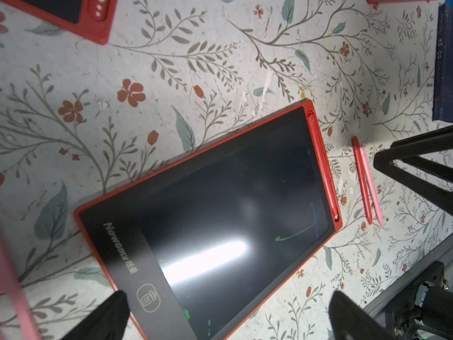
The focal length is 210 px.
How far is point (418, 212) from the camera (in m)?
0.351
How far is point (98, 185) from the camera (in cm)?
12.8
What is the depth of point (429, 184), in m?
0.162
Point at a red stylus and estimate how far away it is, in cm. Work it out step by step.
Location: (355, 140)
Edge pixels: (354, 136), (370, 224)
Apparent span = √((370 − 354)² + (224 − 136)²) = 89 px
Real span ≈ 11.4 cm
Depth = focal length × real span / apparent span = 210 × 11.4 / 89 = 26.9 cm
